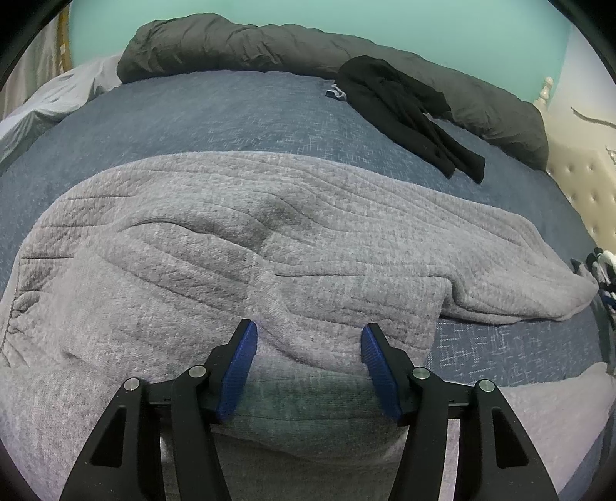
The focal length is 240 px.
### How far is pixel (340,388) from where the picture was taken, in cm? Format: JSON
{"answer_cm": 9.9}

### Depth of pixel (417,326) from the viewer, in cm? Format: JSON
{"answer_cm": 12.2}

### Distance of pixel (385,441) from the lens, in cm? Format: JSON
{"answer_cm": 8.7}

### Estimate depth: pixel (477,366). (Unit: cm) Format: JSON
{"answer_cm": 14.0}

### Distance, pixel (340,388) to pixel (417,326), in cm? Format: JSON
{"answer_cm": 5.7}

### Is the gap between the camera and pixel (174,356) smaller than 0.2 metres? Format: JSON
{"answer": true}

